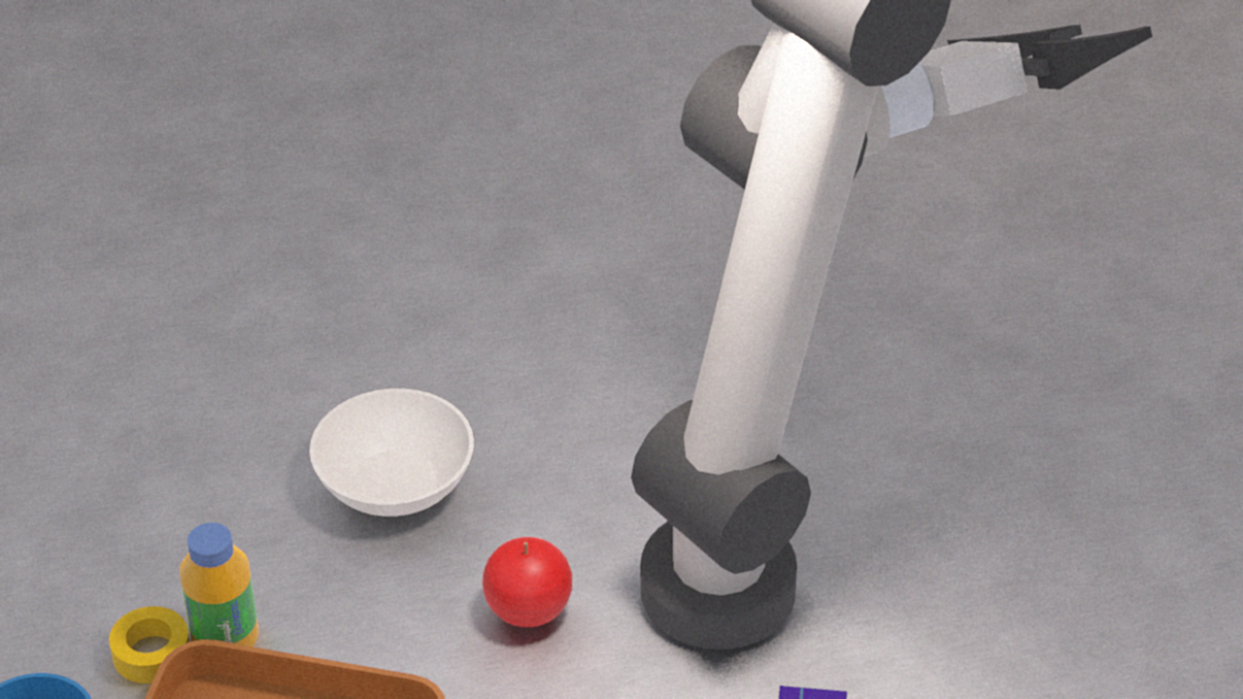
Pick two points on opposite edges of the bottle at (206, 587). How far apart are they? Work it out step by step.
True size ≈ 4.7 cm
Opposite edges: (183, 591), (251, 581)
Apparent size = √((251 - 183)² + (591 - 581)²) = 69 px
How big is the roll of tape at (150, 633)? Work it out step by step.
True size ≈ 5.8 cm
Opposite edges: (116, 670), (172, 610)
Apparent size = √((172 - 116)² + (670 - 610)²) = 82 px
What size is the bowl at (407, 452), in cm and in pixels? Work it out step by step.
True size ≈ 11.9 cm
Opposite edges: (310, 452), (471, 452)
Apparent size = 471 - 310 = 161 px
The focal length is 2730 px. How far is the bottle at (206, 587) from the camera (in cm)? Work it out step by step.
Depth = focal length · true size / apparent size = 2730 · 4.7 / 69 = 186.0 cm
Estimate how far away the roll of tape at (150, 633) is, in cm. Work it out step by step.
Depth = focal length · true size / apparent size = 2730 · 5.8 / 82 = 193.1 cm
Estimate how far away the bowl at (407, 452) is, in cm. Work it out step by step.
Depth = focal length · true size / apparent size = 2730 · 11.9 / 161 = 201.8 cm
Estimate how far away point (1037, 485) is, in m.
2.03
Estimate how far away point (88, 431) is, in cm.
208.1
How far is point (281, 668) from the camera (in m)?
1.88
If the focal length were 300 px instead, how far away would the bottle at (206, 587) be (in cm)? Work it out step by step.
Depth = focal length · true size / apparent size = 300 · 4.7 / 69 = 20.4 cm
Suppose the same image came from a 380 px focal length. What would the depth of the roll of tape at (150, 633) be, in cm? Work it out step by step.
Depth = focal length · true size / apparent size = 380 · 5.8 / 82 = 26.9 cm
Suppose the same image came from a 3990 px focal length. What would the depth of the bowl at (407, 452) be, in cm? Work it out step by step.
Depth = focal length · true size / apparent size = 3990 · 11.9 / 161 = 294.9 cm
